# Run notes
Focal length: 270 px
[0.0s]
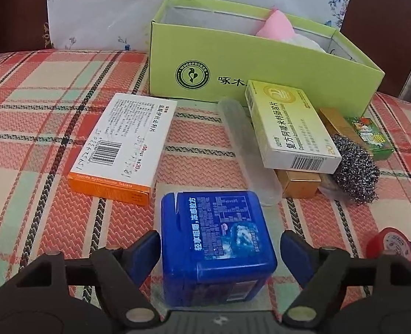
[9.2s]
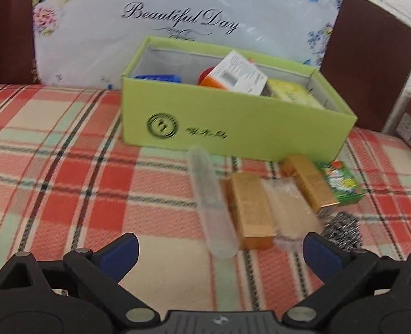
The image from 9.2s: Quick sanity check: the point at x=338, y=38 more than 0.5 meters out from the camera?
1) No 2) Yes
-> 1
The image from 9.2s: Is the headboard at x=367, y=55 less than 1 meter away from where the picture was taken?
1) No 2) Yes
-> 2
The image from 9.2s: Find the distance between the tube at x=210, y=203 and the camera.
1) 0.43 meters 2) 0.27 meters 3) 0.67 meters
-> 2
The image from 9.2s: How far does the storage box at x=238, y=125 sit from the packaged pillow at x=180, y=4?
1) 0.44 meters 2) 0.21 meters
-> 2
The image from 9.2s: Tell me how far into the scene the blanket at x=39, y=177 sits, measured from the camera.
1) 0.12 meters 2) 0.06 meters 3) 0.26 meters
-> 3
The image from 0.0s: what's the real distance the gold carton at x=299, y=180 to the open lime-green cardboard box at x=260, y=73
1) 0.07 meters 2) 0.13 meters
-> 2
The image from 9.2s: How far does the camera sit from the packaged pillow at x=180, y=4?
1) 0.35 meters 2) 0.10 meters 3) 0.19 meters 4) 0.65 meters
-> 1
